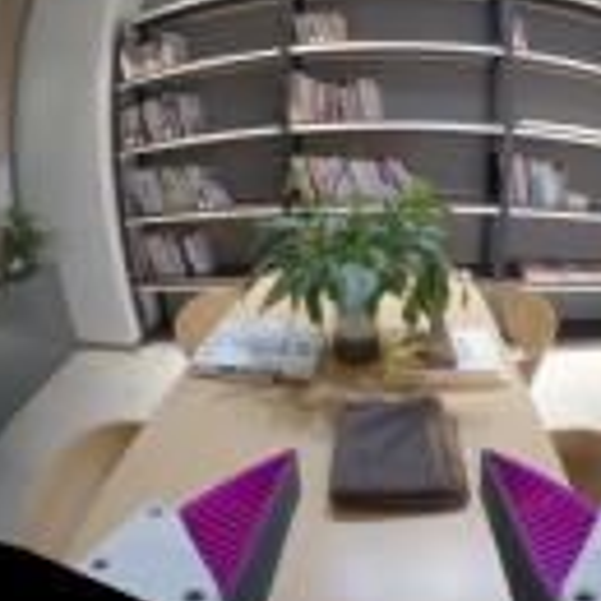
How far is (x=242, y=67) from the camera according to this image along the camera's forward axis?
77.23 inches

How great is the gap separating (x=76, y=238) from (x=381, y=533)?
8.224 feet

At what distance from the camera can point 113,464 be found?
0.683 metres

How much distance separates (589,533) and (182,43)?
102.25 inches

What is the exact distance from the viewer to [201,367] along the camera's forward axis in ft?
2.577

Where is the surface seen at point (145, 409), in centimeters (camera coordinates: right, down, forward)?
(-83.4, 55.4, 196.1)

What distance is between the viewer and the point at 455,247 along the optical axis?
2.231 m

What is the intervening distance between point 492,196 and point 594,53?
112.9cm

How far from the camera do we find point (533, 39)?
1.588 m

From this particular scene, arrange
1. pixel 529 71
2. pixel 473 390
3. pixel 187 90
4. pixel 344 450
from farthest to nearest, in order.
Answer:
pixel 187 90 > pixel 529 71 > pixel 473 390 > pixel 344 450

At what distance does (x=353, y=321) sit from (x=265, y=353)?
7.33 inches

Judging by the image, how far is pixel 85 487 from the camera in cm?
62.0

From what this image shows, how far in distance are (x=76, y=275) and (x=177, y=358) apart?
911 mm

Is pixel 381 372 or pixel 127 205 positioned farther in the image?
pixel 127 205

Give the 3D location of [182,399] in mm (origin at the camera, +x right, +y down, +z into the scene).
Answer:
(-230, 184, 732)

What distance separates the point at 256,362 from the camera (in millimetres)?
771

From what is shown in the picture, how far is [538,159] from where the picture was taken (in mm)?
1887

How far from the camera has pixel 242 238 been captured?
246.8cm

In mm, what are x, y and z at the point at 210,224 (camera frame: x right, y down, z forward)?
(-578, -470, 2475)

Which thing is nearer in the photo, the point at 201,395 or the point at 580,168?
the point at 201,395

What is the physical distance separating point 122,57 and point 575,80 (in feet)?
8.614

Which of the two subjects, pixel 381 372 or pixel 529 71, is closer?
pixel 381 372

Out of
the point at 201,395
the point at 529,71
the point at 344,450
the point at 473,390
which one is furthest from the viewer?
the point at 529,71
